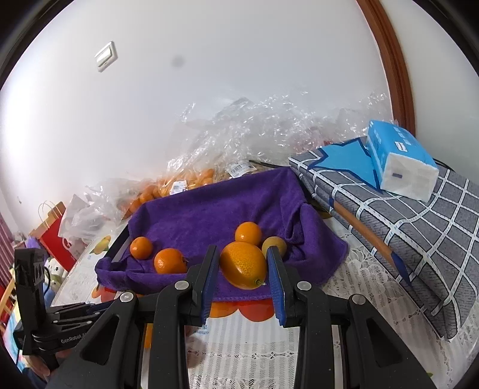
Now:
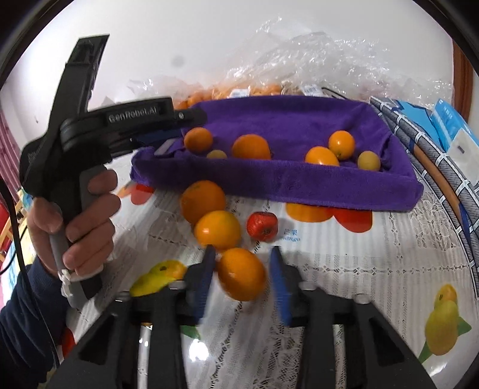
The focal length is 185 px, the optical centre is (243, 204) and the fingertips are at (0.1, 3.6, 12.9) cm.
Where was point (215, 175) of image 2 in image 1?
[146, 287]
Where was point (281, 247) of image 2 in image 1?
[194, 340]
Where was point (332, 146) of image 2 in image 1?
[239, 240]
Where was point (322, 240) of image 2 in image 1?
[226, 332]
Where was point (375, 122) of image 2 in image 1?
[292, 190]
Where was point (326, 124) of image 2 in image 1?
[248, 206]
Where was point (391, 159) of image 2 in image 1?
[303, 233]
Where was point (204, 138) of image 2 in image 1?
[144, 247]
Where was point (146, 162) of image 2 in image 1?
[105, 273]
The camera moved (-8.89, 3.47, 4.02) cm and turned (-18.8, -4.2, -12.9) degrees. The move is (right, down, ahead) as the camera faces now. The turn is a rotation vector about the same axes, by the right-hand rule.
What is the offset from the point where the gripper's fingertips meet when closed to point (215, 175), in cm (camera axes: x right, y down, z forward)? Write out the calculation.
Match in image 1: (146, 287)
Lens distortion: too large to triangulate
Estimated depth ≈ 17.2 cm
Right of the camera = (x − centre x) × depth ÷ focal length = (215 − 243) × 17.2 ÷ 185 = -2.6 cm
Down from the camera = (y − centre y) × depth ÷ focal length = (175 − 204) × 17.2 ÷ 185 = -2.7 cm
From the fingertips = (right, down, depth) − fingertips = (-2.6, -2.7, 17.2) − (0.1, 3.6, 12.9) = (-2.7, -6.3, 4.3) cm
Between the fingers? no
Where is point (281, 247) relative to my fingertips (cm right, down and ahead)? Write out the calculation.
Match in image 1: (194, 340)
Lens distortion: too large to triangulate
Estimated depth ≈ 14.0 cm
Right of the camera ≈ 3.0 cm
Down from the camera ≈ 3.4 cm
From the fingertips = (right, down, depth) − fingertips = (3.0, 3.4, 14.0) − (0.1, 3.6, 12.9) = (2.9, -0.2, 1.1) cm
Between the fingers? maybe
